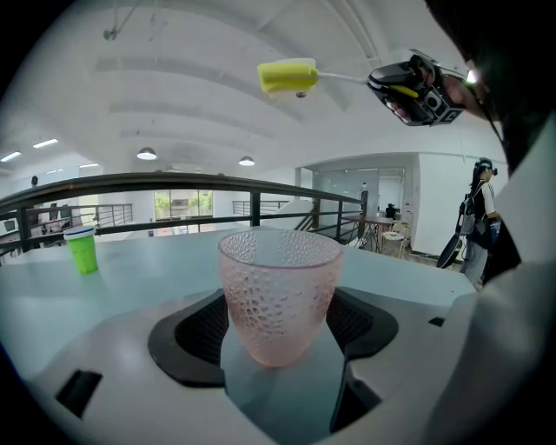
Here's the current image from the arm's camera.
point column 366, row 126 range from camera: 249 centimeters
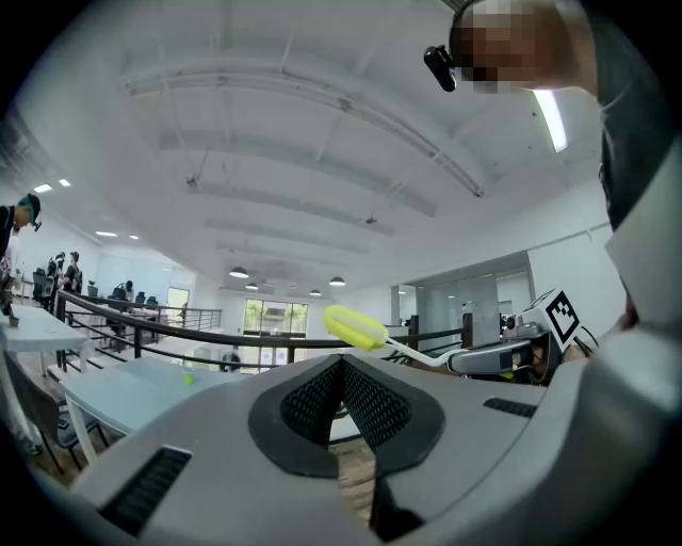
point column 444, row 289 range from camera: 488 centimeters
